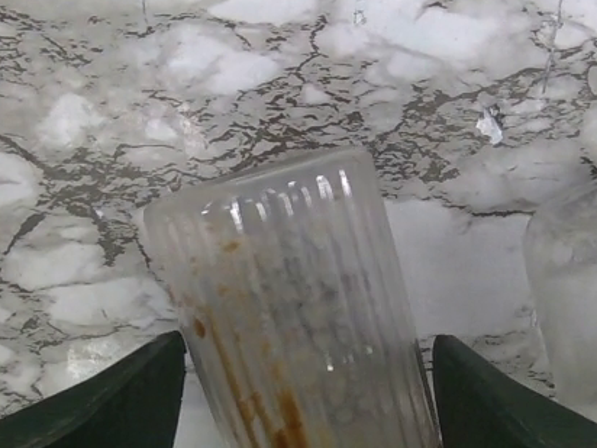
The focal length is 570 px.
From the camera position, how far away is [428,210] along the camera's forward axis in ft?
0.523

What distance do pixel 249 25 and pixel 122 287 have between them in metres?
0.078

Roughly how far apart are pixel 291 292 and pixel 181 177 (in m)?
0.056

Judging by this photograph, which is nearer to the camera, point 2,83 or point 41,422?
point 41,422

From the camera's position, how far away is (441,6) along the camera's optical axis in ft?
0.498

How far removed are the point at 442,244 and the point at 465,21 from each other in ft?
0.197

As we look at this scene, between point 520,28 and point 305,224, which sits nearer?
point 305,224

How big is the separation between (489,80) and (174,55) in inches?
3.29

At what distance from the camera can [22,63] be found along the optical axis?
0.497ft

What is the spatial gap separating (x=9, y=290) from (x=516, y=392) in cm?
13.5

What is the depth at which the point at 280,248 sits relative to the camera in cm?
11.6

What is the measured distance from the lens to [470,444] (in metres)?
0.102

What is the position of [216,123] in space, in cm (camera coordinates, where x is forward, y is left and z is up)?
(15.5, 2.1, 2.6)

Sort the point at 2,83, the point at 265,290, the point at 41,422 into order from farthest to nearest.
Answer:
1. the point at 2,83
2. the point at 265,290
3. the point at 41,422

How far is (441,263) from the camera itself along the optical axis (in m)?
0.161

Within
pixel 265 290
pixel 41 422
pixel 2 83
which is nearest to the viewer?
pixel 41 422

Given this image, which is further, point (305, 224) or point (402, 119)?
point (402, 119)

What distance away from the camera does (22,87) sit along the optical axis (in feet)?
0.500

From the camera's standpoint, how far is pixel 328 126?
0.510 feet

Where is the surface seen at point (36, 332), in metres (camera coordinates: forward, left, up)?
(0.162, 0.073, -0.031)

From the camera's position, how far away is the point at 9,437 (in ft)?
0.269

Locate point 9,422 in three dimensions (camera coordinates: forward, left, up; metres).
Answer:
(0.090, 0.046, -0.031)

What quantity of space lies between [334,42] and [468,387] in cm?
9.5
